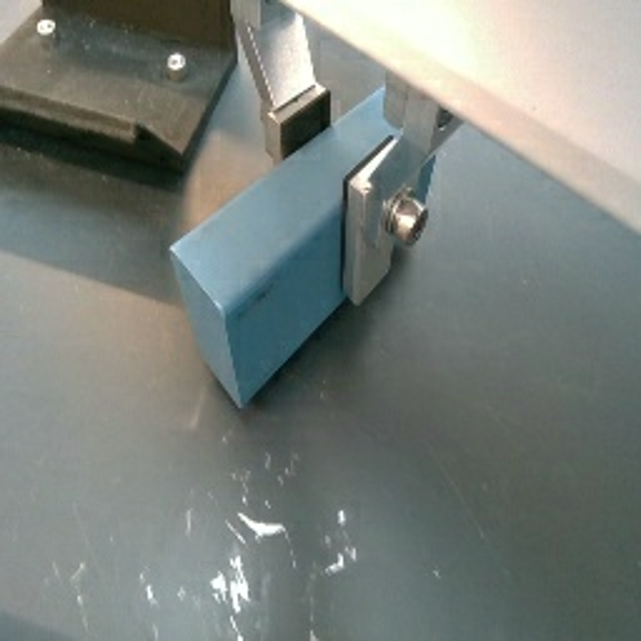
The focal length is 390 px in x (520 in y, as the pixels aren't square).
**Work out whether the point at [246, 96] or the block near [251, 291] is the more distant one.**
The point at [246, 96].

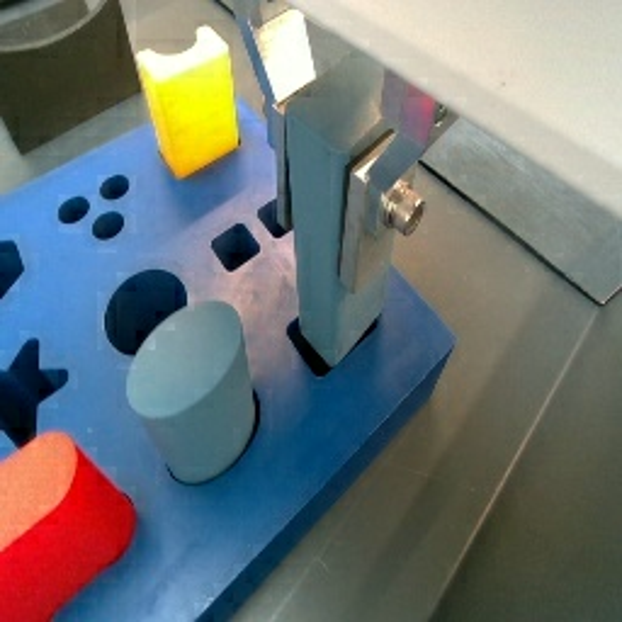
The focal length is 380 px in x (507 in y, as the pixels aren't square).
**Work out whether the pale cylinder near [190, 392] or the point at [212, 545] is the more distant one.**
The point at [212, 545].

